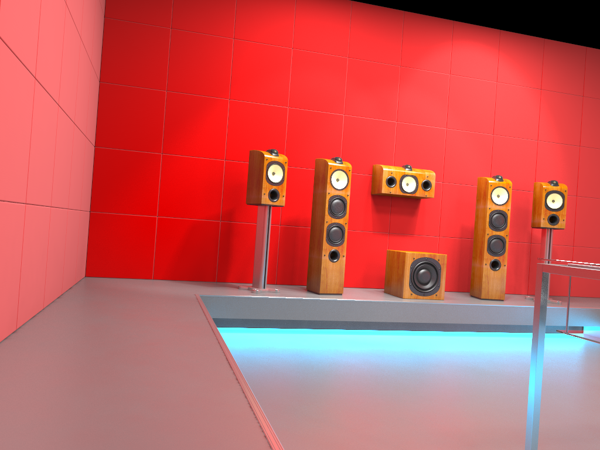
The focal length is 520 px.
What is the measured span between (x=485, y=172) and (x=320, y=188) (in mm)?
1845

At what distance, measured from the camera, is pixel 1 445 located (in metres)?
1.04

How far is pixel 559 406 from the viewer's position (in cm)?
238

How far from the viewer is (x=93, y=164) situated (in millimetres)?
3987

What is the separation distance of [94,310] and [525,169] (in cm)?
412

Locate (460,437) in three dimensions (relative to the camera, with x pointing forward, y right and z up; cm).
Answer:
(192, 59, -79)

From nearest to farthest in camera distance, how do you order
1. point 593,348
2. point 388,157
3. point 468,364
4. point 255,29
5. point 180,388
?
point 180,388
point 468,364
point 593,348
point 255,29
point 388,157

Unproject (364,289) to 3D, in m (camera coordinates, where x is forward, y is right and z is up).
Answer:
(4.47, 0.56, -0.56)

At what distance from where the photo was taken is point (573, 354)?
11.8 ft

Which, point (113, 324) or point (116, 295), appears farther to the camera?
point (116, 295)

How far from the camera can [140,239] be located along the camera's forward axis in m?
4.08

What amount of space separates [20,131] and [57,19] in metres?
0.78

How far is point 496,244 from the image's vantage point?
4.32 meters

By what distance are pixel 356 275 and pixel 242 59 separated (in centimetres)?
207

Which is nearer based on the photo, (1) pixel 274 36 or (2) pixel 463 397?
(2) pixel 463 397

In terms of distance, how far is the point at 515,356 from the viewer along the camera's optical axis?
3.38 meters

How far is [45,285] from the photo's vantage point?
254 centimetres

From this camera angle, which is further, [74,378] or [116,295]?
[116,295]

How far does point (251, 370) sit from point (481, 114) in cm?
346

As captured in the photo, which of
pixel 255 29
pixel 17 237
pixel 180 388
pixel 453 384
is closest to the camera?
pixel 180 388

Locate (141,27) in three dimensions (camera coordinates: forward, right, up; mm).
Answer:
(4069, -1241, 1549)

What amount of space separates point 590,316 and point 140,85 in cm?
407

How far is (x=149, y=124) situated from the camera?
4090 millimetres
